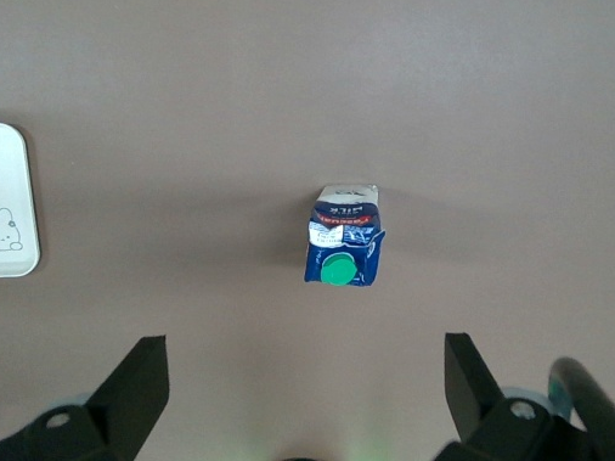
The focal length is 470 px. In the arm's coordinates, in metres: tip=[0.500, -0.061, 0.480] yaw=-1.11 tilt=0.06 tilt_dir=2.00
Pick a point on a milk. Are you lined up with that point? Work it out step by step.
Milk: pixel (345, 235)
Where the gripper would land: (348, 174)
Gap right in the picture: about 0.004 m
Gap up in the picture: about -0.033 m
Picture right, in the arm's axes = (cos(yaw), sin(yaw)) = (cos(-1.11), sin(-1.11)) = (0.445, -0.896)
Picture up, in the arm's axes = (-sin(yaw), cos(yaw)) = (0.896, 0.445)
Move = gap right * picture right + gap up * picture up = 0.004 * (0.445, -0.896) + (-0.033) * (0.896, 0.445) = (-0.028, -0.018) m
New position = tip + move = (0.500, -0.061) + (-0.028, -0.018) = (0.472, -0.079) m
Distance to move = sqrt((-0.028)^2 + (-0.018)^2) = 0.033 m
Lined up (within 0.02 m)? 0.033 >= 0.02, so no
